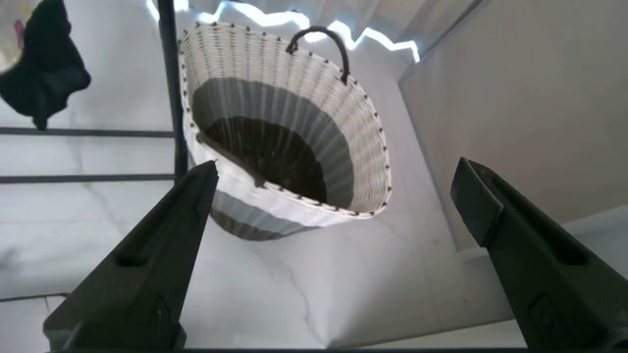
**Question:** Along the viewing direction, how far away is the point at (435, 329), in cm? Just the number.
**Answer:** 102.3

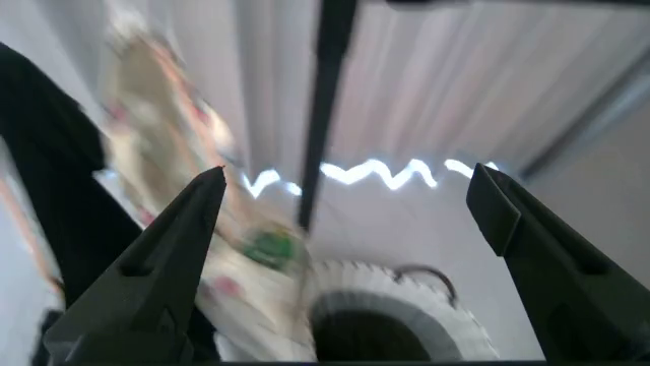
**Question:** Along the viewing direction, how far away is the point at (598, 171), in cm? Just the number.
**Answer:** 99.7

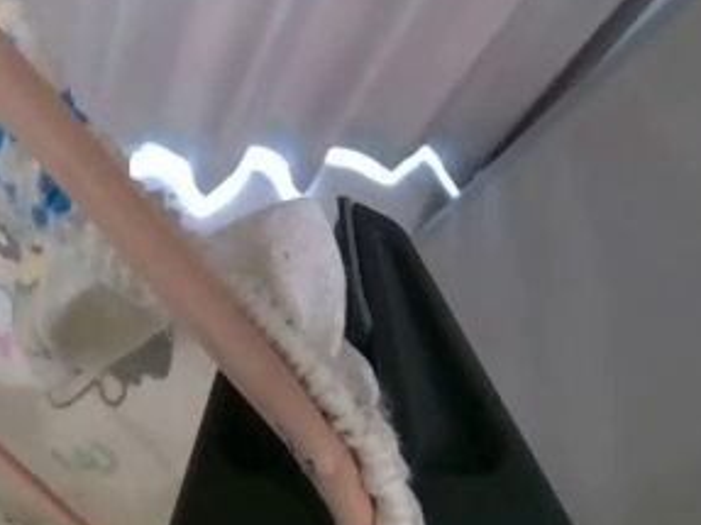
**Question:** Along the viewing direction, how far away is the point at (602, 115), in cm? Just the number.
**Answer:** 122.6

